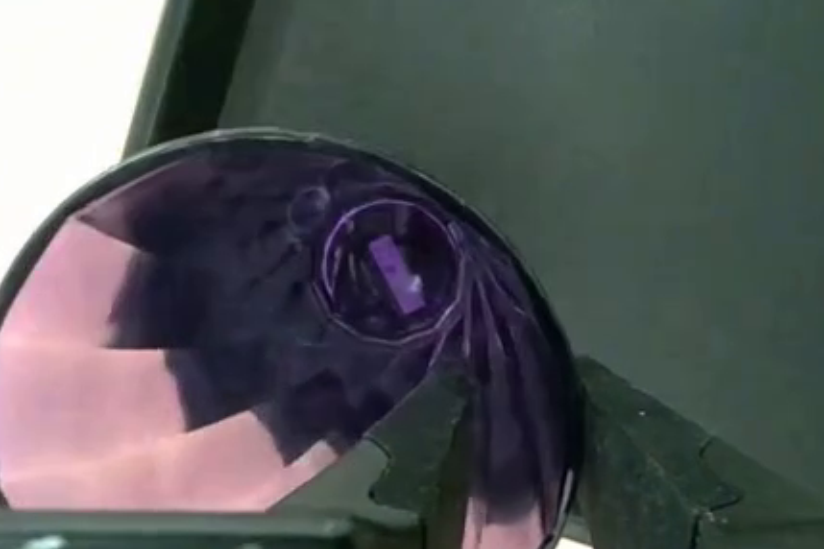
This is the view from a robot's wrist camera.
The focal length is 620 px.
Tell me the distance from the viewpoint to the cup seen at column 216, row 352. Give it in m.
0.124
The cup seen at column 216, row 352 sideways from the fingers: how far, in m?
left 0.061
